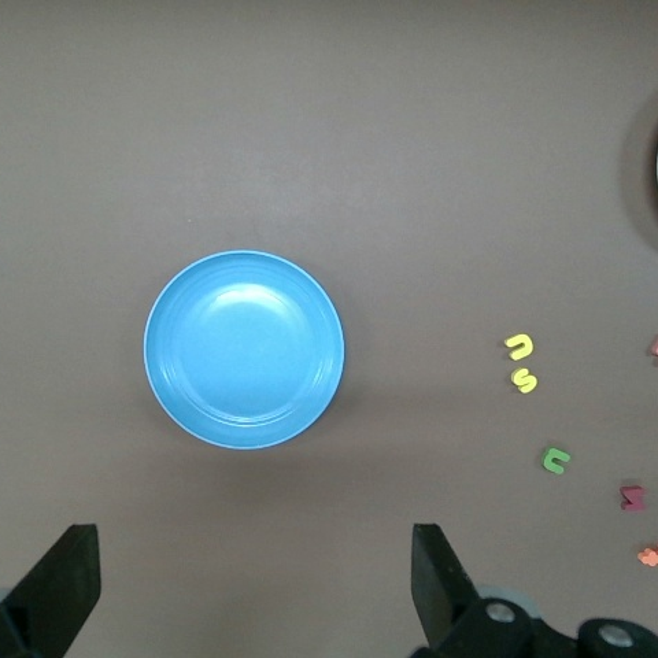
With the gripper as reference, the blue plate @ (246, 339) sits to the left.
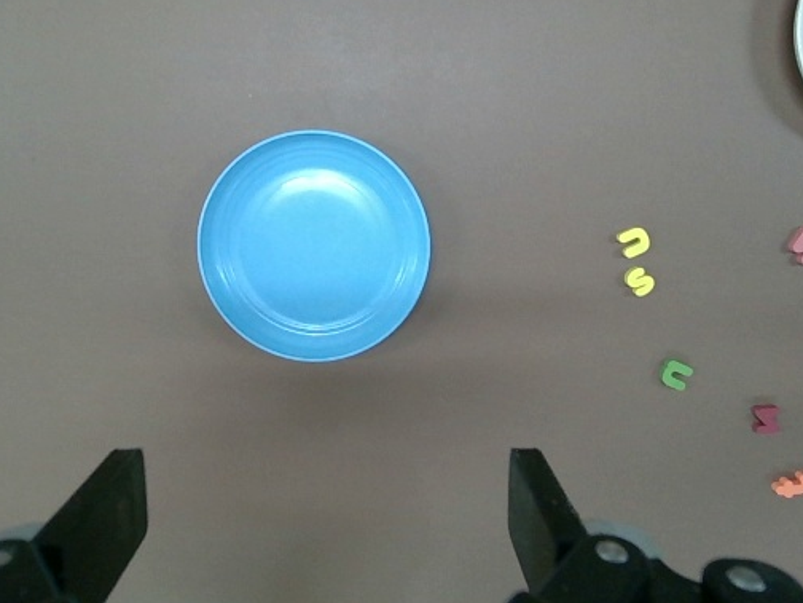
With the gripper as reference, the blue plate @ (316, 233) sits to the left.
